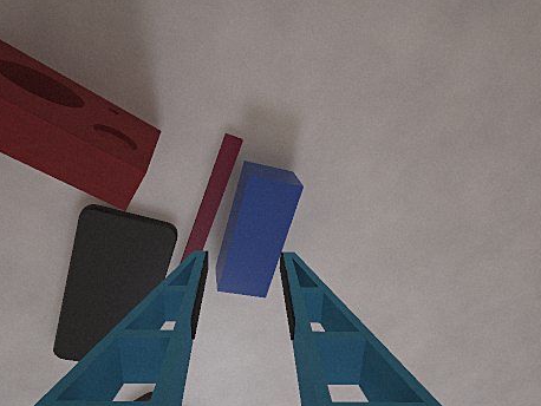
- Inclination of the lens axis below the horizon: 65 degrees
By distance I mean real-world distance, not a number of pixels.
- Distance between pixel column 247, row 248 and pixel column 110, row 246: 4.0 in
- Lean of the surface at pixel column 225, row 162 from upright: 89 degrees
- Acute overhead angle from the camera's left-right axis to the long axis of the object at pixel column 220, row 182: 68 degrees
